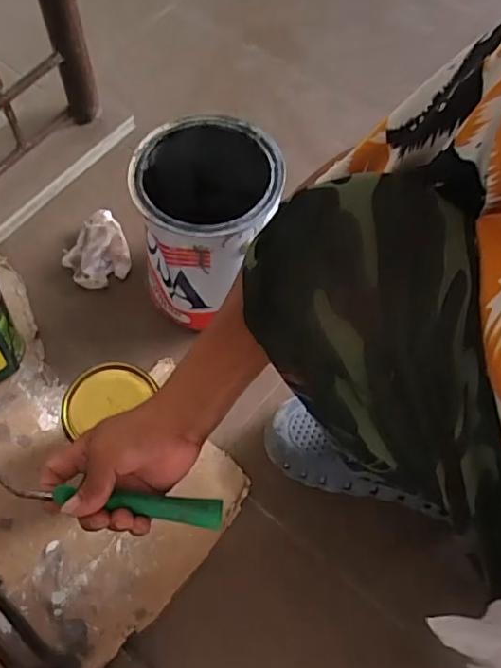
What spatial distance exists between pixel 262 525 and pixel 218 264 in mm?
313

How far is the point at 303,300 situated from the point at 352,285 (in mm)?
26

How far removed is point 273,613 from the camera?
0.618 m

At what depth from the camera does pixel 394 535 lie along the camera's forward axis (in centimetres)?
63.2

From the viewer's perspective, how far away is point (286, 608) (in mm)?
619

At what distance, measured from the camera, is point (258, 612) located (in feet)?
2.030

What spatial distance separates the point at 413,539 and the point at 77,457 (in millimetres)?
399

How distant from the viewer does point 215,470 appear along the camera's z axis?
2.168 feet

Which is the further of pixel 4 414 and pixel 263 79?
pixel 263 79

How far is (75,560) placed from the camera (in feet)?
1.969

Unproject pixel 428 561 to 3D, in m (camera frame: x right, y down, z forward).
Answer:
(0.196, 0.253, 0.613)

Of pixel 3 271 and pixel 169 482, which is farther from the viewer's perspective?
pixel 3 271

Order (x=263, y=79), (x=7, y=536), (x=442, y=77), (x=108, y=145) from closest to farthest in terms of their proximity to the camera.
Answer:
(x=442, y=77), (x=7, y=536), (x=108, y=145), (x=263, y=79)

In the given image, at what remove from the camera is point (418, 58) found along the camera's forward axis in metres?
1.138

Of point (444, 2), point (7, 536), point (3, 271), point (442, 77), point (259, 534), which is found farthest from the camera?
point (444, 2)

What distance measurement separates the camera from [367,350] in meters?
0.283

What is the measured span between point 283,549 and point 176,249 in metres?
0.369

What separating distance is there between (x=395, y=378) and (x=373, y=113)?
0.796m

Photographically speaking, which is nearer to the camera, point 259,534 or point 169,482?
point 169,482

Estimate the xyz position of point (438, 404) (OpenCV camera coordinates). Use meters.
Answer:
(0.101, 0.040, 0.311)

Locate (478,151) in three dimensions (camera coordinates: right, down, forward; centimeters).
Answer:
(10.9, -8.7, 29.3)

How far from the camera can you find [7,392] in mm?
697

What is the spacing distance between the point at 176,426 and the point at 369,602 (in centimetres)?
35.7
